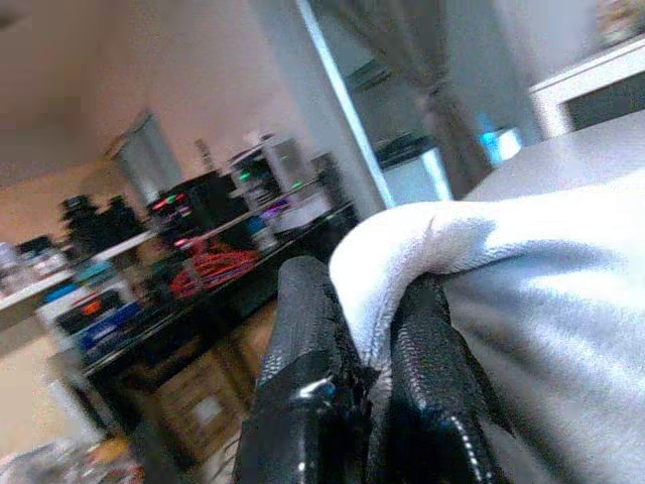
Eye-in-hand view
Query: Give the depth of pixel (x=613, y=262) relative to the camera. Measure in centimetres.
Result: Its depth is about 7.4 cm.
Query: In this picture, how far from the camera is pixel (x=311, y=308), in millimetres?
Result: The camera is 69 mm from pixel (x=311, y=308).
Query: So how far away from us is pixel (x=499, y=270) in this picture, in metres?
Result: The depth is 0.085 m.
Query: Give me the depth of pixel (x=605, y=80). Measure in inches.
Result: Pixel (x=605, y=80) sits about 41.6 in away.
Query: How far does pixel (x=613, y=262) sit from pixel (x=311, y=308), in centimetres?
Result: Looks like 5.5 cm.
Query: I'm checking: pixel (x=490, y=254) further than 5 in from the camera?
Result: No
